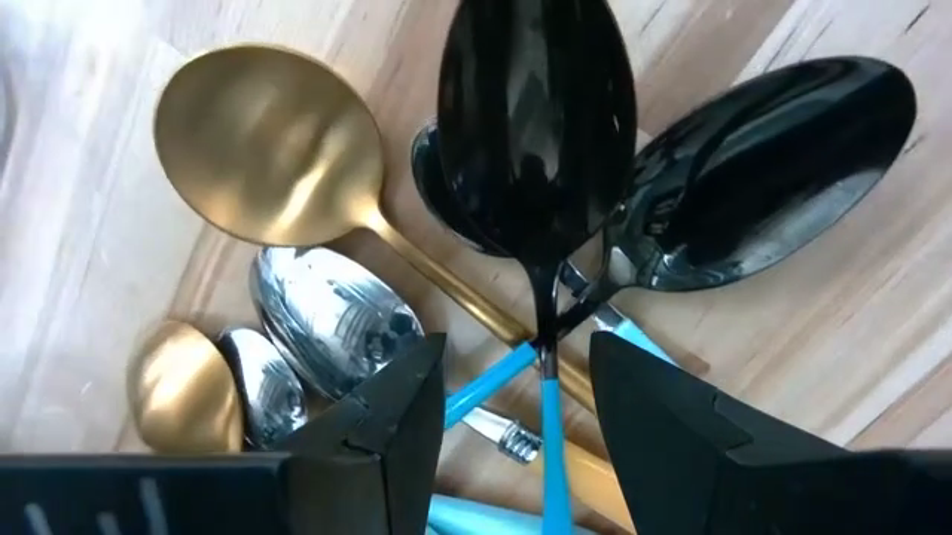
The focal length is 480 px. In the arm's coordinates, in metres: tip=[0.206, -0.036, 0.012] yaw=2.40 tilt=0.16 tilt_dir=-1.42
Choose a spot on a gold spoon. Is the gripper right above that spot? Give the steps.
Gold spoon: at (275, 149)
Spot straight below the gripper: (527, 318)
Gap right in the picture ≈ -0.065 m
Gap up in the picture ≈ 0.045 m
Picture right, in the arm's axes = (cos(yaw), sin(yaw)) = (cos(2.40), sin(2.40)) = (-0.737, 0.675)
Picture up, in the arm's axes = (-sin(yaw), cos(yaw)) = (-0.675, -0.737)
Move = gap right × picture right + gap up × picture up = -0.065 × (-0.737, 0.675) + 0.045 × (-0.675, -0.737) = (0.018, -0.077) m
New position = tip + move = (0.206, -0.036) + (0.018, -0.077) = (0.224, -0.113) m
Length of the move = √(0.018² + (-0.077)²) = 0.079 m
Lined up (within 0.02 m)? 0.079 ≥ 0.02, so no
